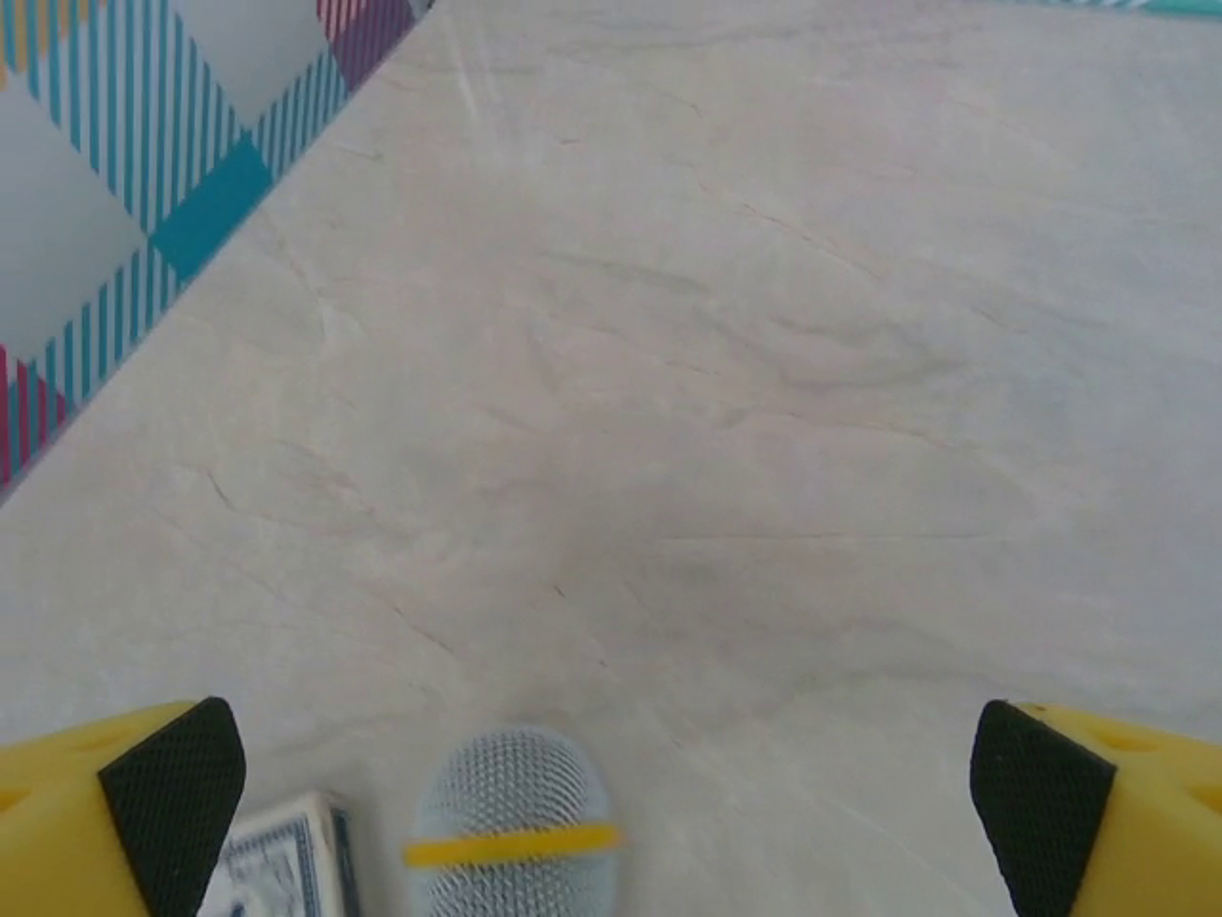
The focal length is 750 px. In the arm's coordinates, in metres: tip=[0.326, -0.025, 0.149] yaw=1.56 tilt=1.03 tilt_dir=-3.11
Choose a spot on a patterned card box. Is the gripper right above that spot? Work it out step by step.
Patterned card box: pixel (287, 864)
Going straight down, the gripper lands at: (643, 850)
Error right in the image ≈ -0.092 m
Error up in the image ≈ -0.003 m
Image right, in the arm's axes = (cos(yaw), sin(yaw)) = (cos(1.56), sin(1.56)) = (0.011, 1.000)
Image up, in the arm's axes = (-sin(yaw), cos(yaw)) = (-1.000, 0.011)
Move = error right · image right + error up · image up = -0.092 · (0.011, 1.000) + (-0.003) · (-1.000, 0.011) = (0.002, -0.092) m
New position = tip + move = (0.326, -0.025) + (0.002, -0.092) = (0.328, -0.117) m
Length of the move = √(0.002² + (-0.092)²) = 0.092 m
Lined up (within 0.02 m)? 0.092 ≥ 0.02, so no
